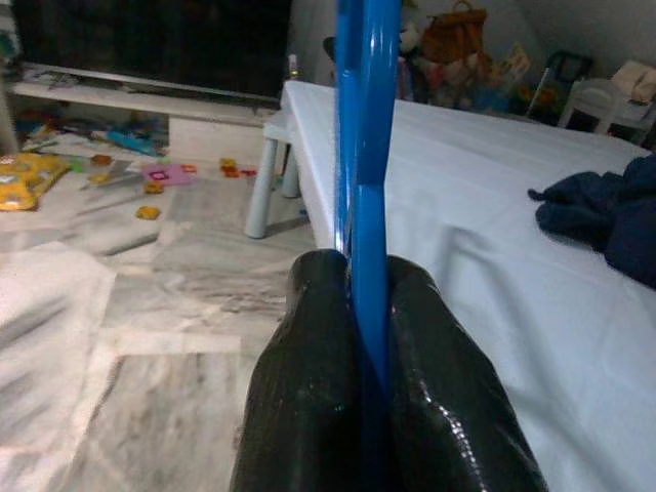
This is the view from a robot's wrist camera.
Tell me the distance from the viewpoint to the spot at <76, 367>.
975 mm.
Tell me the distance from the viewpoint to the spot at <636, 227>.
313 mm.
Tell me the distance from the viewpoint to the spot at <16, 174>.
1546 mm.
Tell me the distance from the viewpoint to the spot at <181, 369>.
1018 mm.
